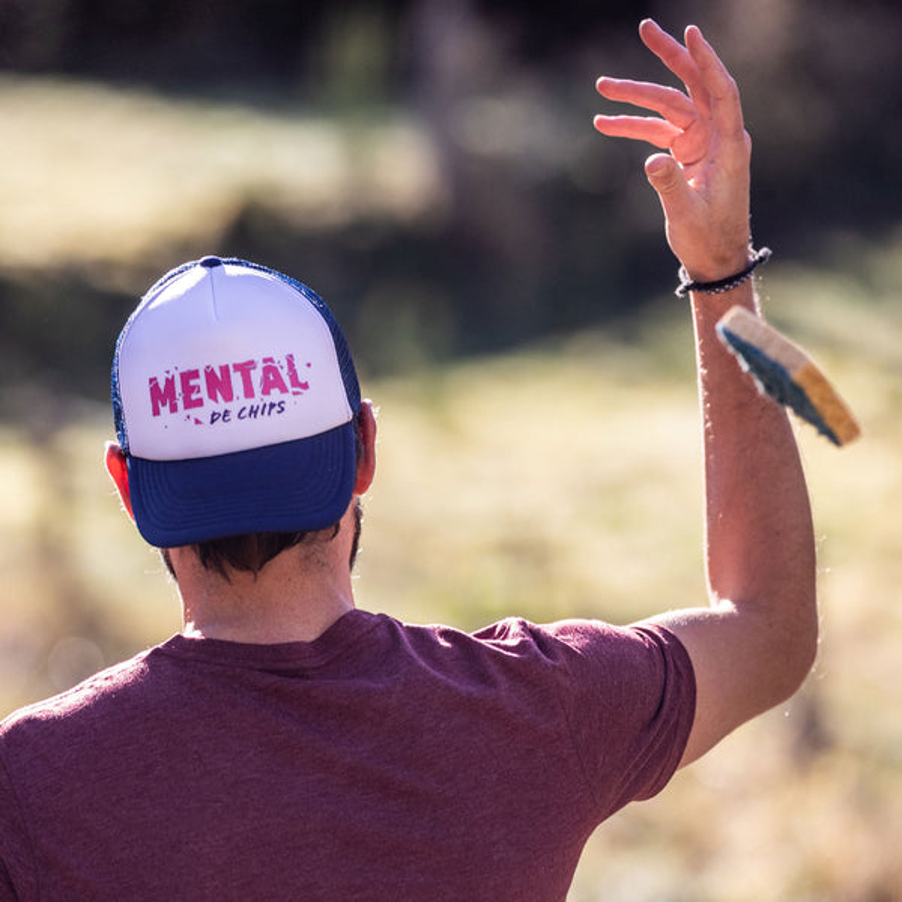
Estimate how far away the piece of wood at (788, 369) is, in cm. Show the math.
Opposite edges: (725, 314), (853, 442)
Real span ≈ 12.5 cm
Apparent span = sqrt((853 - 725)^2 + (442 - 314)^2) = 181 px
Focal length ≈ 5820 px
Distance = focal length * real span / apparent span = 5820 * 12.5 / 181 = 401.9 cm
